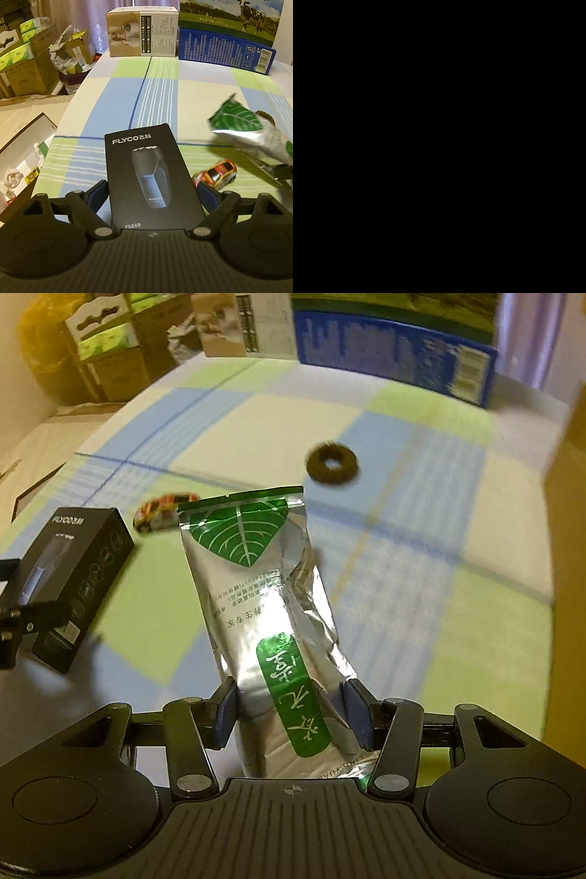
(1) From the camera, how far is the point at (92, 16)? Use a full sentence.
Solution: The camera depth at the point at (92, 16) is 1.048 metres.
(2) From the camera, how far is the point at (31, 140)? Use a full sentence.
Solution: The camera depth at the point at (31, 140) is 0.525 metres.
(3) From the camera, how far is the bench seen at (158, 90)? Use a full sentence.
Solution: The camera depth at the bench seen at (158, 90) is 0.310 metres.
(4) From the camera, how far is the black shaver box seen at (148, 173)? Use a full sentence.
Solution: The camera depth at the black shaver box seen at (148, 173) is 0.139 metres.
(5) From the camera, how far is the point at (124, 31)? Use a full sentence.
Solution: The camera depth at the point at (124, 31) is 0.350 metres.
